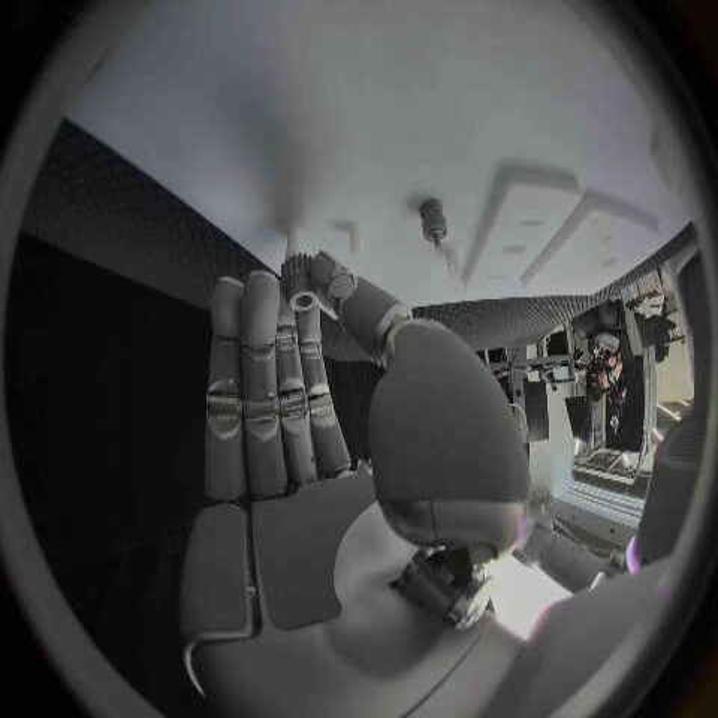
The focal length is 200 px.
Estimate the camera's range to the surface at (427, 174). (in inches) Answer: around 3.2 inches
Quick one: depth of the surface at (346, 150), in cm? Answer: around 7.1 centimetres
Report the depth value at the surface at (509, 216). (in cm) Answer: around 8.7 centimetres
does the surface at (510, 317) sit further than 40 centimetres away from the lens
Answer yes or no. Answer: no
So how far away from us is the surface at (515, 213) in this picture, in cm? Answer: around 8.4 centimetres
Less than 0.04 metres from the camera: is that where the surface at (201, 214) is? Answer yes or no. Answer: no
